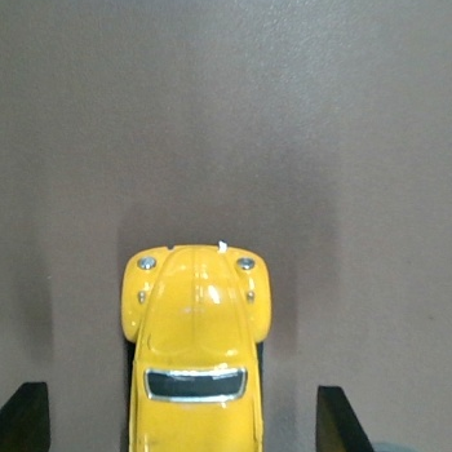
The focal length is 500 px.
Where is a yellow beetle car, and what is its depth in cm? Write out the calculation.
Position in the image: (195, 300)
Endpoints: (131, 384), (261, 384)
Size in pixels = 261 - 131 = 130 px
Real size: about 3.7 cm
Distance from the camera = focal length * real size / size in pixels = 500 * 3.7 / 130 = 14.2 cm
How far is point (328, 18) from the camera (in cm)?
17.3
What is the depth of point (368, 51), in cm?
17.5
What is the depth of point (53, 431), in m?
0.18
